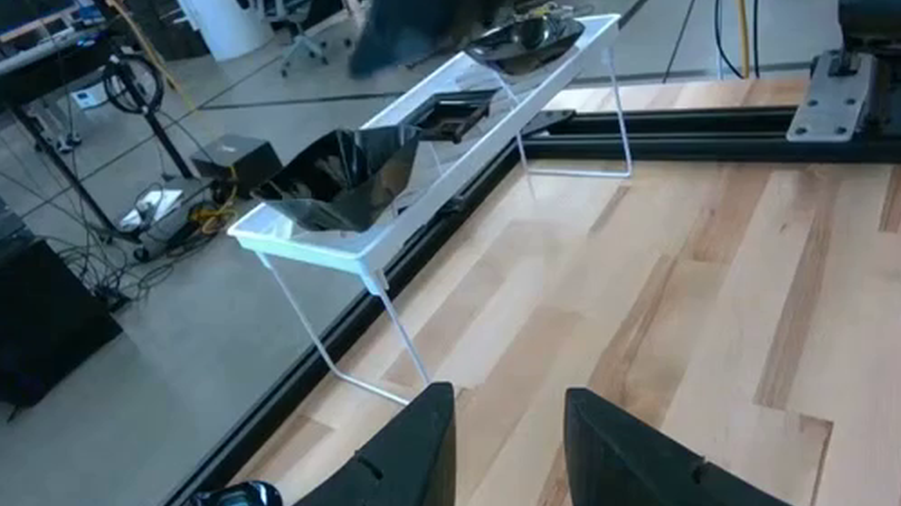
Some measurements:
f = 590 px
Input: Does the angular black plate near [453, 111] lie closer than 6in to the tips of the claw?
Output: no
